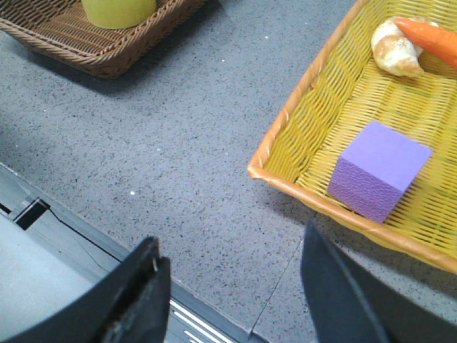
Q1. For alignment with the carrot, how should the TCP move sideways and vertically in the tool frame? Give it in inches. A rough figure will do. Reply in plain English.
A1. Adjust 10 in to the right and 2 in up.

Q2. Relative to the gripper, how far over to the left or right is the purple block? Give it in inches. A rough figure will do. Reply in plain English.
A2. It comes to 5 in to the right.

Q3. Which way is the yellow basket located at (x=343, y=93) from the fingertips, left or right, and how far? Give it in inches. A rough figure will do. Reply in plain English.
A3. 5 in to the right, approximately.

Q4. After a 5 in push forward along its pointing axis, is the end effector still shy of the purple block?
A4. Yes.

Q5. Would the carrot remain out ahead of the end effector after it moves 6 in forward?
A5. Yes.

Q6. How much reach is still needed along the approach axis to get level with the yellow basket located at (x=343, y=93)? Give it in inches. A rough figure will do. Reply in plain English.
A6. 13 in forward.

